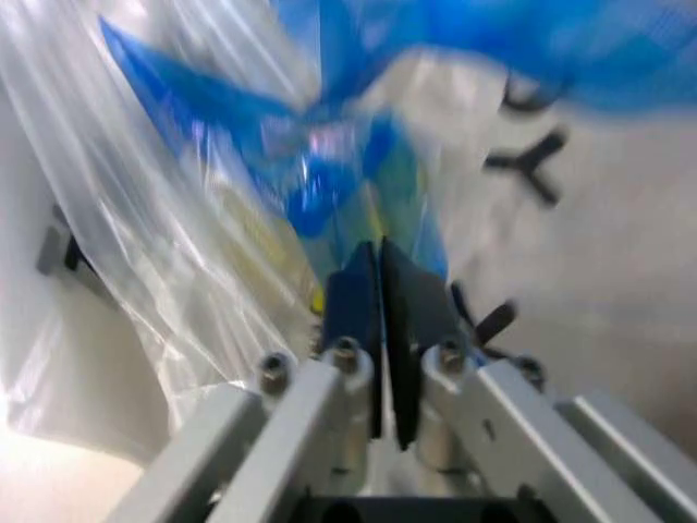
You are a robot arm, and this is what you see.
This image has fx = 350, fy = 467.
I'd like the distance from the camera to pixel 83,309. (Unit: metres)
approximately 0.148 metres
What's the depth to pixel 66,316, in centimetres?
approximately 14.2 centimetres
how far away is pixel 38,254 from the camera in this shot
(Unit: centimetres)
approximately 13.8 centimetres
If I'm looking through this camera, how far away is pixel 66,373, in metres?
approximately 0.138 metres
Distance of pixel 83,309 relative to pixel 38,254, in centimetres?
approximately 2.2 centimetres
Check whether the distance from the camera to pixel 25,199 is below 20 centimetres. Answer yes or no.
yes
